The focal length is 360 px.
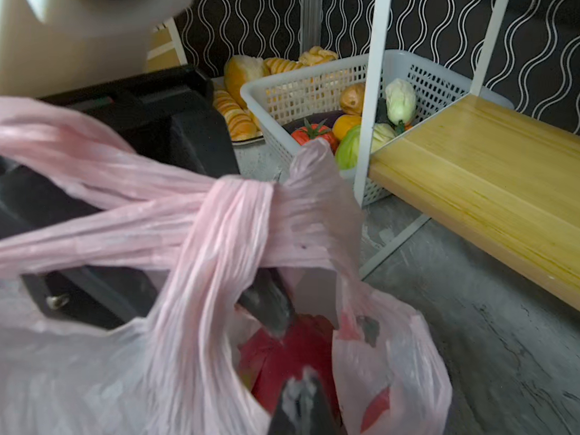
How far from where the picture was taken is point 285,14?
0.790 meters

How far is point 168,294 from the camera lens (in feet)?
0.313

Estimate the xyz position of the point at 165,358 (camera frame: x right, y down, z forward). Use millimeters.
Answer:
(-33, 35, 97)

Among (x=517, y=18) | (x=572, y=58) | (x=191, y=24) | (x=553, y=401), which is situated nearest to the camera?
(x=553, y=401)

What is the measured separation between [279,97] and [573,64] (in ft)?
1.360

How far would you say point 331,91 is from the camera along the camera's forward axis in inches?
24.34

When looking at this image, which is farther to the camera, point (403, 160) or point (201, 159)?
point (403, 160)

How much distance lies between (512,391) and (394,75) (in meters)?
0.525

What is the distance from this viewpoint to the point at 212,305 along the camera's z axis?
97 mm

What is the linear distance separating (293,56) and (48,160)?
857 millimetres

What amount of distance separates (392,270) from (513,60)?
0.359 meters

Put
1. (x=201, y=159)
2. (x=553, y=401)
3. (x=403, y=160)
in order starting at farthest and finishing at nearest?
1. (x=553, y=401)
2. (x=403, y=160)
3. (x=201, y=159)

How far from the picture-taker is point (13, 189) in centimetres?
9.4

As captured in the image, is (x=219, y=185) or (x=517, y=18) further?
(x=517, y=18)

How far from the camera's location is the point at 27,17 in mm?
86

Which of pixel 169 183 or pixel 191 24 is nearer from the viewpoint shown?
pixel 169 183

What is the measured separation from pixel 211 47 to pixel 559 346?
741 millimetres

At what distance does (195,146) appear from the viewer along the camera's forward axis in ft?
0.411

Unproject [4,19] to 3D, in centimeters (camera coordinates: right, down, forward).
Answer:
(-6.7, -4.4, 8.3)

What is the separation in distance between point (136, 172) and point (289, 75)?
51.7 centimetres

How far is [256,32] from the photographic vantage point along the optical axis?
0.772 metres

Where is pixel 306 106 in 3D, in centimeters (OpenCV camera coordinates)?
(2.9, -18.2, 60.9)

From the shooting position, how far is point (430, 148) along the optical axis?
0.319 m
